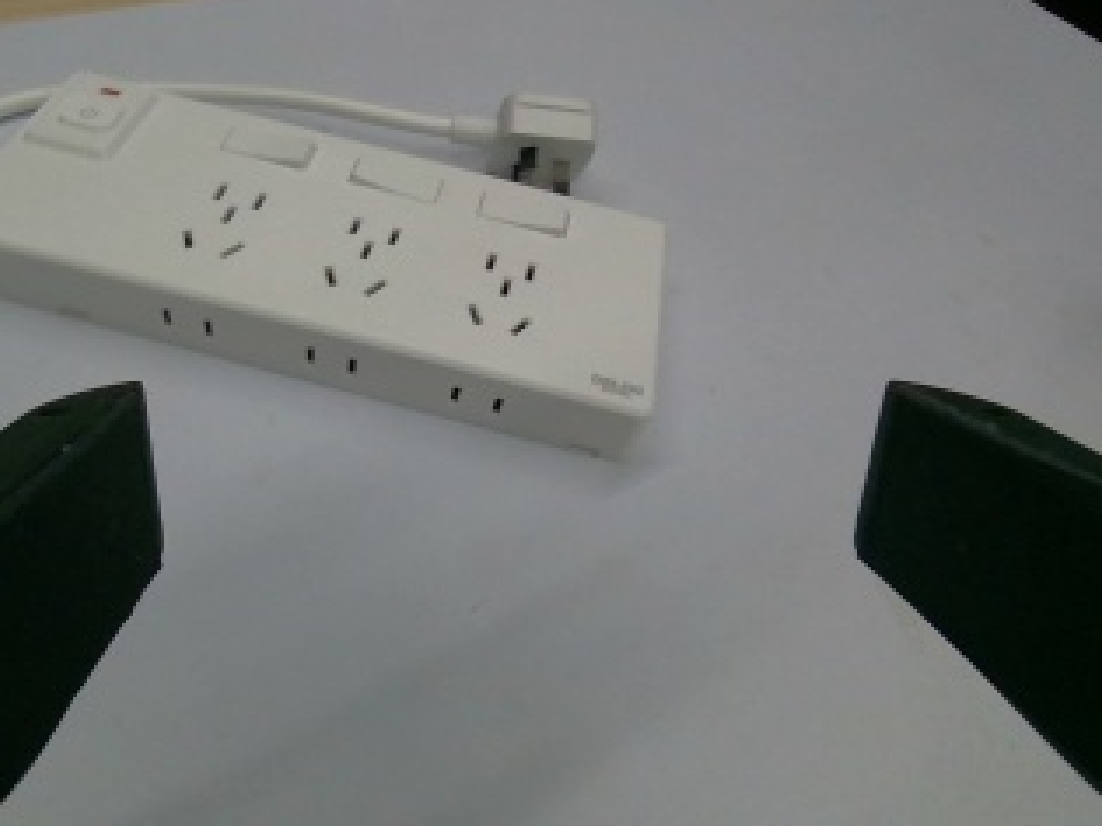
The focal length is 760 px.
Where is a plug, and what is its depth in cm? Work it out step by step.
Position in the image: (544, 145)
Edges: (499, 128), (594, 152)
Size in the image = sqrt((594 - 499)^2 + (152 - 128)^2) = 98 px
Real size: about 3.7 cm
Depth = focal length * real size / size in the image = 760 * 3.7 / 98 = 28.7 cm
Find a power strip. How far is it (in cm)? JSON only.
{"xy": [337, 260], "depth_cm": 22.9}
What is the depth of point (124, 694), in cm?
17.6
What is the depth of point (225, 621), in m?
0.188
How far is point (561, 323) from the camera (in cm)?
22.7
